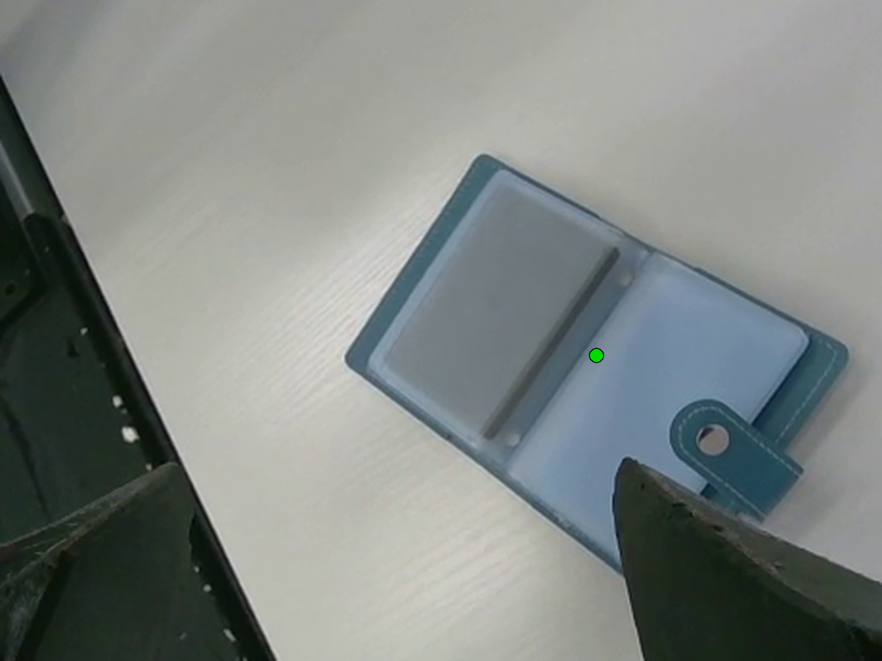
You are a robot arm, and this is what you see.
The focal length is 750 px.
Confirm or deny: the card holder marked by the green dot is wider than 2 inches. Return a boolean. True
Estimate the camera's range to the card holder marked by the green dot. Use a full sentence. The card holder marked by the green dot appears at a camera distance of 10.7 inches.
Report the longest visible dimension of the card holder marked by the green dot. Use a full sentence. The longest visible dimension of the card holder marked by the green dot is 6.5 inches.
